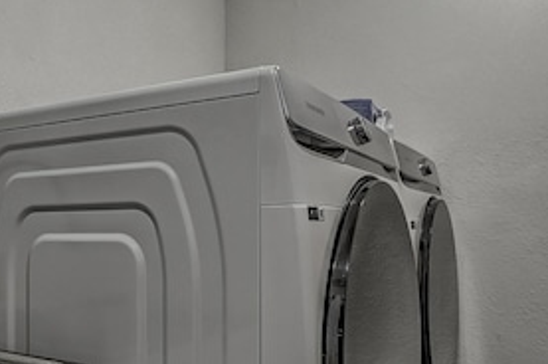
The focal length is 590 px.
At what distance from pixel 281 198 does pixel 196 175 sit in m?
0.20

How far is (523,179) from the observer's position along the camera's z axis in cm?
261

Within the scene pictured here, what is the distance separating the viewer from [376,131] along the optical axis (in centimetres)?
175

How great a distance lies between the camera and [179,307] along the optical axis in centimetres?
124

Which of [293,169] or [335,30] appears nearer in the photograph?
[293,169]

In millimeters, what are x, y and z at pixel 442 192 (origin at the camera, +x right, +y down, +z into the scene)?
(711, 61, 2713)

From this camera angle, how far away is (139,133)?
130 centimetres

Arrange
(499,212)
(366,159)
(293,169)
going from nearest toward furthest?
(293,169)
(366,159)
(499,212)

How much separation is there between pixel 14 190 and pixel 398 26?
2.01 m

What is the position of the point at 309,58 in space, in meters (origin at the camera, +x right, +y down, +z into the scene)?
(0.15, -0.60, 3.06)

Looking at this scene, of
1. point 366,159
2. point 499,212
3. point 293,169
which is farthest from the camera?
point 499,212

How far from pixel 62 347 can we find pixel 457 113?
2011 mm

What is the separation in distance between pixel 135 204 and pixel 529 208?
6.10ft

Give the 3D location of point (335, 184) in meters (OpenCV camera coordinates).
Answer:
(0.13, 0.01, 1.37)

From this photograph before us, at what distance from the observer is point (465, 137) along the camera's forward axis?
271 cm

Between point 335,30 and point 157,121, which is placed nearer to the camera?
point 157,121

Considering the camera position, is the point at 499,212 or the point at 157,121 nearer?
the point at 157,121

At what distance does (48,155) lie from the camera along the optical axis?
1.42 metres

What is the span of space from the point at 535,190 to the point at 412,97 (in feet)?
2.13

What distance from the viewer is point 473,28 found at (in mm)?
2751

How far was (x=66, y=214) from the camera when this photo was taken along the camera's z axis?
4.56ft

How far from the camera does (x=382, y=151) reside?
178 cm

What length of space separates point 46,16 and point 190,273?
137 cm
